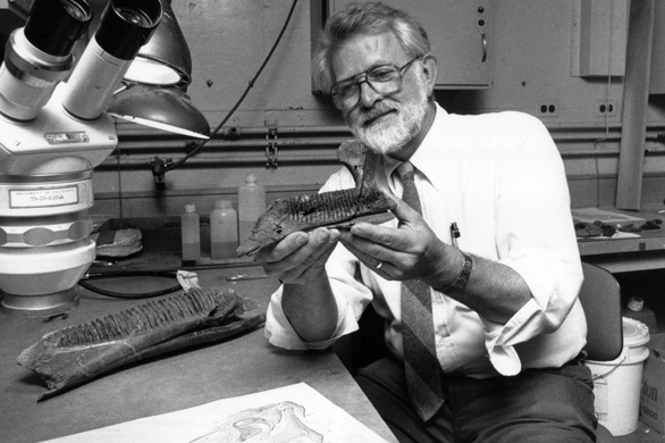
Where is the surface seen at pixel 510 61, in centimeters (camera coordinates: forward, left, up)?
(286, -87, 78)

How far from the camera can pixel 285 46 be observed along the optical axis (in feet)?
8.54

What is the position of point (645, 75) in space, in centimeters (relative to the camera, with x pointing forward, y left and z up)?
(290, -156, 73)

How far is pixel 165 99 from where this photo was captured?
116 centimetres

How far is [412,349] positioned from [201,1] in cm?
185

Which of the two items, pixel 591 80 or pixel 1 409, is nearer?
pixel 1 409

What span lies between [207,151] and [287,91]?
45 centimetres

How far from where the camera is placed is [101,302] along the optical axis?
1.51 m

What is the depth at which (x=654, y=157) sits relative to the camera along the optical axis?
10.2 ft

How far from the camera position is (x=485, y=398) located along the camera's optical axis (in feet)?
4.28

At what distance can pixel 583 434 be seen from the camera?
120 cm

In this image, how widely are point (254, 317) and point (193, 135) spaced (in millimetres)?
416

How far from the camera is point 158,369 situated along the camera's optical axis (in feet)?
3.63

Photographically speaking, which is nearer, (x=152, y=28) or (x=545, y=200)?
(x=152, y=28)

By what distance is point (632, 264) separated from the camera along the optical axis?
90.6 inches

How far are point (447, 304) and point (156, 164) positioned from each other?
5.05 ft

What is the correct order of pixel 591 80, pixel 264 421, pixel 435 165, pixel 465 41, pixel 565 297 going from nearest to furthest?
pixel 264 421 < pixel 565 297 < pixel 435 165 < pixel 465 41 < pixel 591 80

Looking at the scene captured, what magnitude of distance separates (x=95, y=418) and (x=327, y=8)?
1.99 m

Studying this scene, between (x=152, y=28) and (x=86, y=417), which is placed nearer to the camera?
(x=152, y=28)

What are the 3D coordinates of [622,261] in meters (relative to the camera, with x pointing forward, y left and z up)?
(2.29, -1.14, -0.16)

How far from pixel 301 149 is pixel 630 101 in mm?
1720

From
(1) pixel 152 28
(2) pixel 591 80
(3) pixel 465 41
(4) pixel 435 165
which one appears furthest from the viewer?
(2) pixel 591 80

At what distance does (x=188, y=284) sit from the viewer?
164 centimetres
